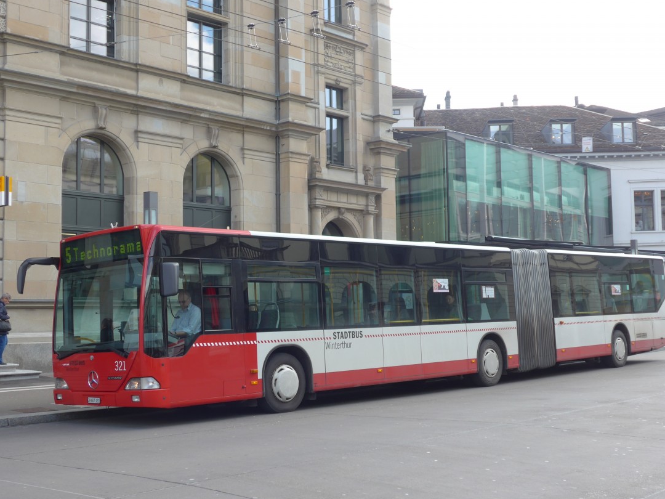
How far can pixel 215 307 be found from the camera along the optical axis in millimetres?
12234

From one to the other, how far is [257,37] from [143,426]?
55.0ft

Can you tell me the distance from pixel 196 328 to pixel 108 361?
4.26 feet

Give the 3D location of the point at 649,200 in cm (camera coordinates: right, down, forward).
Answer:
(1968, -303, 5205)

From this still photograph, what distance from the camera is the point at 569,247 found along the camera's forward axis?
41.3m

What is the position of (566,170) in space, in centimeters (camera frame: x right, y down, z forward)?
(1230, -417, 4418)

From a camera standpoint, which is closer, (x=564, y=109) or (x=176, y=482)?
(x=176, y=482)

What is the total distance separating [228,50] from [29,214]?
847 centimetres

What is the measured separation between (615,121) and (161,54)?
3743 cm

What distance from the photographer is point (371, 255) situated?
14.9 metres

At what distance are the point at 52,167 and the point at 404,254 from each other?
381 inches

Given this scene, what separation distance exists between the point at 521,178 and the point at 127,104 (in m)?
23.0

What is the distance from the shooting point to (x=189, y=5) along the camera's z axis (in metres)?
24.2

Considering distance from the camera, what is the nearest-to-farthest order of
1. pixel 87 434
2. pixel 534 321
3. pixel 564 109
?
pixel 87 434, pixel 534 321, pixel 564 109

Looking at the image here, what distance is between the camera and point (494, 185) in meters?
37.9

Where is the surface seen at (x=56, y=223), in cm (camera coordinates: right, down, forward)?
(-668, -62, 2029)

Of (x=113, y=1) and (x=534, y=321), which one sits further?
(x=113, y=1)

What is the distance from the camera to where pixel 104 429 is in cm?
1151

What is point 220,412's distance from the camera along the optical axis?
13.7 metres

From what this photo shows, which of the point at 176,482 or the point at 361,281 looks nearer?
the point at 176,482

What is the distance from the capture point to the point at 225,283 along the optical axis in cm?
1244

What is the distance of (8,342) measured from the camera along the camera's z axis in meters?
19.3

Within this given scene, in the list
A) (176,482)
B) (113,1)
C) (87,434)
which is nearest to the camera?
(176,482)
